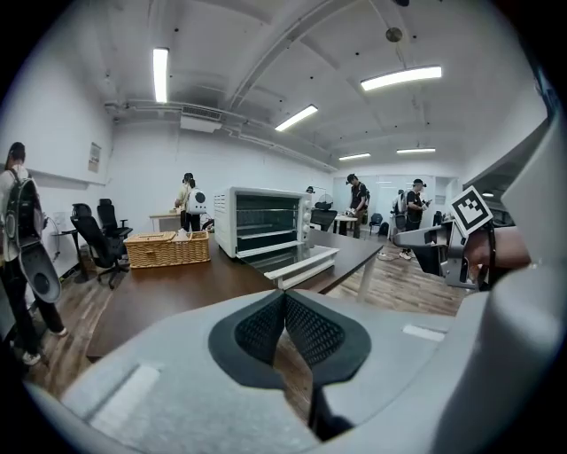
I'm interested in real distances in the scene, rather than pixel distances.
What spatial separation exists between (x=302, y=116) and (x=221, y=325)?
10.929 feet

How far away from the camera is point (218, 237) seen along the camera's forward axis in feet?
1.874

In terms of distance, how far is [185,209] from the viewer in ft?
6.569

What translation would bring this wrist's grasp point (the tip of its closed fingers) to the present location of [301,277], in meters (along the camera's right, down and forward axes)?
(0.047, 0.094, 0.253)

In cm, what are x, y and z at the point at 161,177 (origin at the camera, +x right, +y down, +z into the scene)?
(-296.9, -116.8, 253.8)

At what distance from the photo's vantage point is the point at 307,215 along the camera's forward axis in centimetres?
65.7

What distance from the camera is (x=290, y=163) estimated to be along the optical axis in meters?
4.791

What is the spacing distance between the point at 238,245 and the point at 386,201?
18.871ft

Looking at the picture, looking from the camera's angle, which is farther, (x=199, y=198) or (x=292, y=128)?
(x=292, y=128)

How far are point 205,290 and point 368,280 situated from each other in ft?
3.057

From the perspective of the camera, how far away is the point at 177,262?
15.50 inches

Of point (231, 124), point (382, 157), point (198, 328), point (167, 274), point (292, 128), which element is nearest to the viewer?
point (198, 328)

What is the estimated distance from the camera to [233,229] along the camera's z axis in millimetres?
445

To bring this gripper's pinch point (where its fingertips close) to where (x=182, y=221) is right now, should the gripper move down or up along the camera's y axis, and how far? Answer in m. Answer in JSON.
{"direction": "up", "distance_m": 0.121}

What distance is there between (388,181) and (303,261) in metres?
5.962

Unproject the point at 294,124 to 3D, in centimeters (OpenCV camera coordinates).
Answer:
(40.9, -332.0, 380.3)

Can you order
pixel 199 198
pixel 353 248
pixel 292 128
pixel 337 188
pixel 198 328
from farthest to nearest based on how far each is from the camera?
pixel 337 188 > pixel 292 128 > pixel 199 198 > pixel 353 248 > pixel 198 328

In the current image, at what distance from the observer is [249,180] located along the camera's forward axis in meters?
3.970

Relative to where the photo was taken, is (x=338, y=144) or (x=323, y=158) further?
(x=323, y=158)

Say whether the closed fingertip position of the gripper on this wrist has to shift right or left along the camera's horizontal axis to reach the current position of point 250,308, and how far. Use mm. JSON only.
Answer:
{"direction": "left", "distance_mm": 29}

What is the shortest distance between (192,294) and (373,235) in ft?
16.832

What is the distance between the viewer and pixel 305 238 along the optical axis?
686 mm

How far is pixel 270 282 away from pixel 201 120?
147.14 inches

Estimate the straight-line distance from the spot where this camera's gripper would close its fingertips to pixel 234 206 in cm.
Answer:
38.4

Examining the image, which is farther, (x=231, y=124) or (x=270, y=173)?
(x=270, y=173)

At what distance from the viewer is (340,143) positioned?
465.9cm

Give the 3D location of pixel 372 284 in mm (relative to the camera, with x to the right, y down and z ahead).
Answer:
(1185, 777, 1479)
